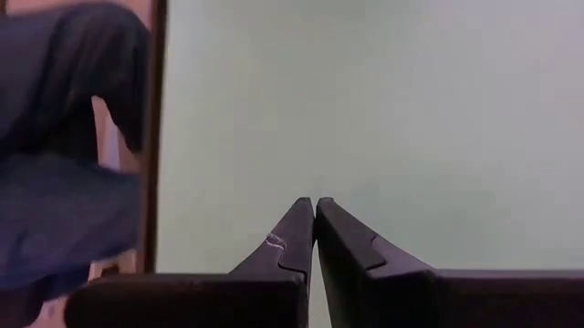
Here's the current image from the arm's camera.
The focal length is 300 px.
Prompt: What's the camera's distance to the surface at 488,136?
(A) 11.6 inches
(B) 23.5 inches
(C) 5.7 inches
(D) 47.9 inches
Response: C

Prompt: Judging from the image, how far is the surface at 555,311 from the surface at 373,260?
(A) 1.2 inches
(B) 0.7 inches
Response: A

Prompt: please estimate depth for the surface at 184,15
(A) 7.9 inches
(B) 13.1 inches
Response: A

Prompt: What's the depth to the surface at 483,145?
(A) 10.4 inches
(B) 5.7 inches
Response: B

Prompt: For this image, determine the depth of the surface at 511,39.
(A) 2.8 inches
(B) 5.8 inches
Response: B

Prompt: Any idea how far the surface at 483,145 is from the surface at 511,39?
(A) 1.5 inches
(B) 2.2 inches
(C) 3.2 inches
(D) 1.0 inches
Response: B

